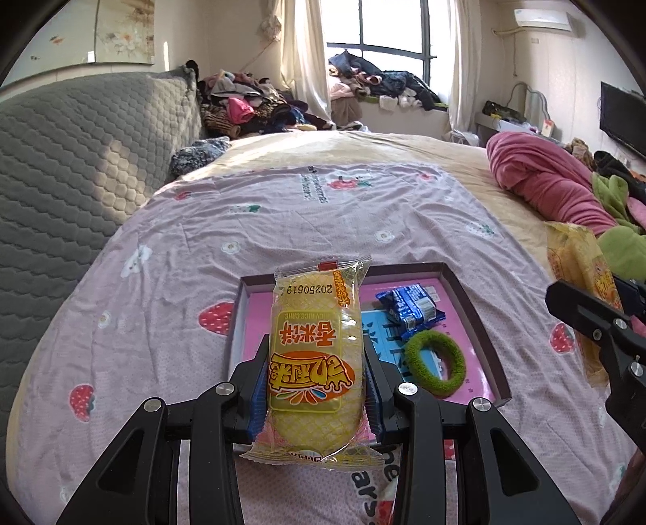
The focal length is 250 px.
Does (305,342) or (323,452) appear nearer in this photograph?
(323,452)

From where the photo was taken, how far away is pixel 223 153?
105.6cm

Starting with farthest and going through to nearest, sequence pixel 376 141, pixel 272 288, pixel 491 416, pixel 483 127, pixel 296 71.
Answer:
pixel 483 127, pixel 296 71, pixel 376 141, pixel 272 288, pixel 491 416

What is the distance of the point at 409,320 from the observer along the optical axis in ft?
0.927

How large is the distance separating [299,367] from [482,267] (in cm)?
41.1

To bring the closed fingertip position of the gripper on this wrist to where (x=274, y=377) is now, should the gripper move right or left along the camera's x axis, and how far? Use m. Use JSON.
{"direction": "left", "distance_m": 0.017}

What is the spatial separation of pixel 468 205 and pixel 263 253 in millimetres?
518

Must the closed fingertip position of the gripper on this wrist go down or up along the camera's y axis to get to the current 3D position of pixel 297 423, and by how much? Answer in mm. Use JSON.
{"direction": "down", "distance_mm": 19}

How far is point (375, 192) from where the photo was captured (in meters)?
0.576

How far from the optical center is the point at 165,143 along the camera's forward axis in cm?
83.0

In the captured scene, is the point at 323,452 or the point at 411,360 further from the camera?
the point at 411,360

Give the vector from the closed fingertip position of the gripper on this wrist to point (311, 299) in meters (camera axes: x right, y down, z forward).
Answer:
(-0.003, -0.025, -0.022)

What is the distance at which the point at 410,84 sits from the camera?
1967 mm

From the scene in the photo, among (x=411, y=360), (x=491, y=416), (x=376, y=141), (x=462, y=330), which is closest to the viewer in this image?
(x=491, y=416)

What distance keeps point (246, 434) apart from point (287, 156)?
99.5cm

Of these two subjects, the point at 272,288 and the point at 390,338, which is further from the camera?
the point at 272,288

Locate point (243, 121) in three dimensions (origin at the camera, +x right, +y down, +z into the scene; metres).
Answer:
(-0.467, -0.961, 1.275)

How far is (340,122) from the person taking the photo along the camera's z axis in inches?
82.42

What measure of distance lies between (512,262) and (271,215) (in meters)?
0.502

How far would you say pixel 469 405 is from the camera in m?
0.065

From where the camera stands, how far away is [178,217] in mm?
517

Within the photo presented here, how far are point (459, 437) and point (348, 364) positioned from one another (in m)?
0.052

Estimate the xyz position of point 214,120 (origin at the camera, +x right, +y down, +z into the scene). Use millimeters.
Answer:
(-649, -968, 1220)

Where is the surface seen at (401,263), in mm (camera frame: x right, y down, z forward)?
(118, -19, 347)

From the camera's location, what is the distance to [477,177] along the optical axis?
29.42 inches

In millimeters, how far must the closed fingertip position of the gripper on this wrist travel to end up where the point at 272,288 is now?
227

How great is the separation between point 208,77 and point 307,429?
217.5cm
